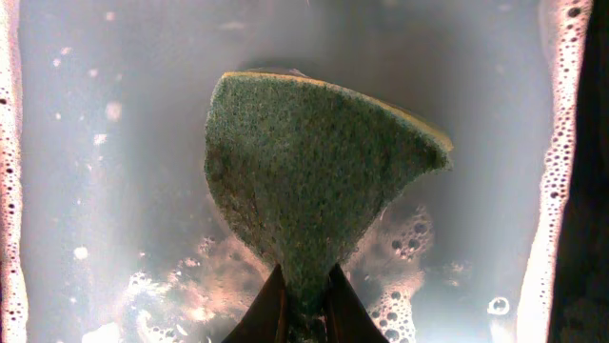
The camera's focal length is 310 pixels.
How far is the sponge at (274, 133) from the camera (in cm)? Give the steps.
True span: about 6.1 cm
Edges: (218, 82), (372, 223)
Span in pixels = sqrt((372 - 218)^2 + (223 - 82)^2) = 209 px
Depth = focal length * true span / span in pixels = 310 * 6.1 / 209 = 9.0 cm
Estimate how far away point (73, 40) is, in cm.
9.4
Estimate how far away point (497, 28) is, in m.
0.085
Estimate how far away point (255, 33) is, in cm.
8.9
